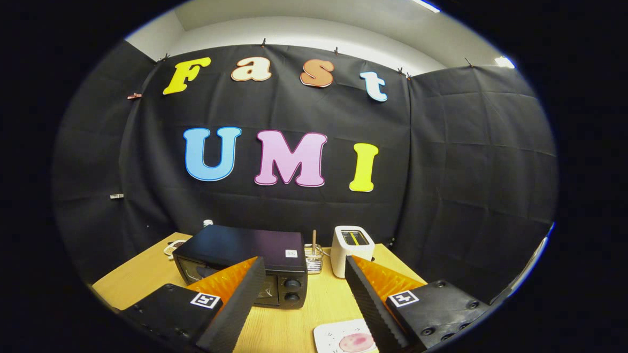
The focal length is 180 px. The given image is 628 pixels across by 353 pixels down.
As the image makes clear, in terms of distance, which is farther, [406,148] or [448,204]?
[406,148]

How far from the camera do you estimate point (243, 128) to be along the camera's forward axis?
816mm

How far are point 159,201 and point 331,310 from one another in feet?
3.391

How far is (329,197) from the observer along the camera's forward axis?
936mm

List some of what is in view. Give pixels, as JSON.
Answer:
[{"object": "white plate", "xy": [330, 343]}, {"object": "wooden table", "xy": [282, 328]}]

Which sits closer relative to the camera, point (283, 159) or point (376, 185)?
point (283, 159)

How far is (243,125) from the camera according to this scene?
2.676 ft

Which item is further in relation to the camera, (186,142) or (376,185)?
(376,185)

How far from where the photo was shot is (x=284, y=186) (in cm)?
87.5

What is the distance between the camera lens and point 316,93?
2.945 ft

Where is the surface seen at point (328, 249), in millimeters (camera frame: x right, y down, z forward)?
(72, 393, 762)

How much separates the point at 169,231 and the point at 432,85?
207.0 cm

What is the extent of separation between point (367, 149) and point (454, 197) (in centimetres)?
63.7

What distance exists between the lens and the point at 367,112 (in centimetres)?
97.8

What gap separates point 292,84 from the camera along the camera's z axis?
0.861 metres

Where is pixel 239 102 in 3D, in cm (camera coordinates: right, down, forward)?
(-38.9, -45.9, 80.2)

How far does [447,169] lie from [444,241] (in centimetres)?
49.8

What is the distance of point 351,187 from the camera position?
0.963 m
